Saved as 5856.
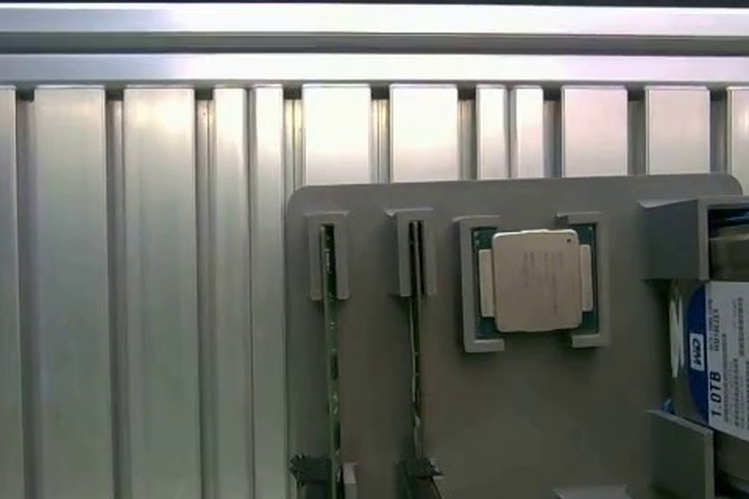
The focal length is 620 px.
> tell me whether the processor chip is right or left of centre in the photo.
Right.
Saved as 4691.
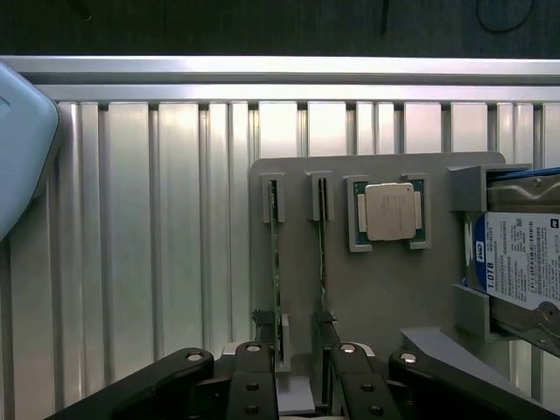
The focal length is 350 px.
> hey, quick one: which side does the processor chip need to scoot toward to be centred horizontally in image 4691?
Left.
